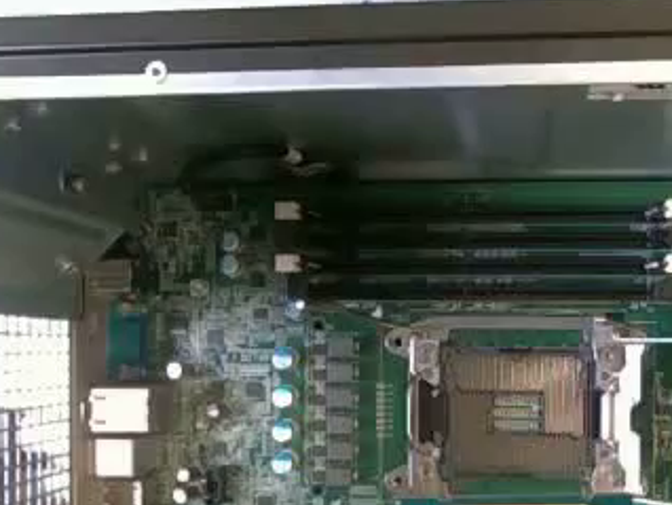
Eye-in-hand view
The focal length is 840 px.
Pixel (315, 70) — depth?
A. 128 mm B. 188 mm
B.
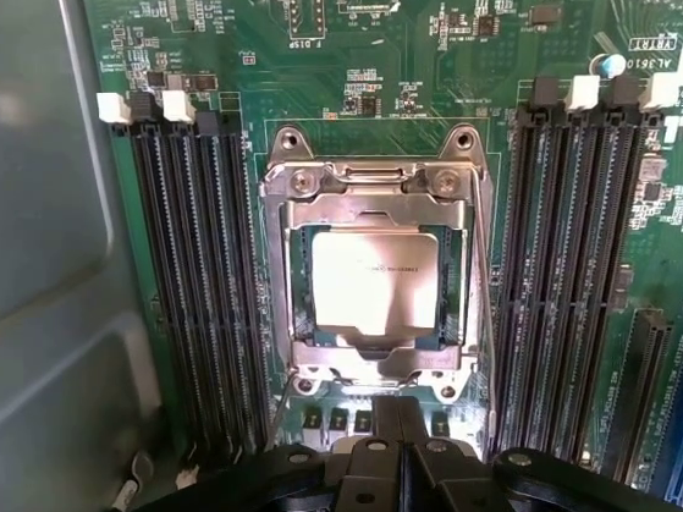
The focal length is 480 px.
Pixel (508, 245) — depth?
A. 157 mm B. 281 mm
A.
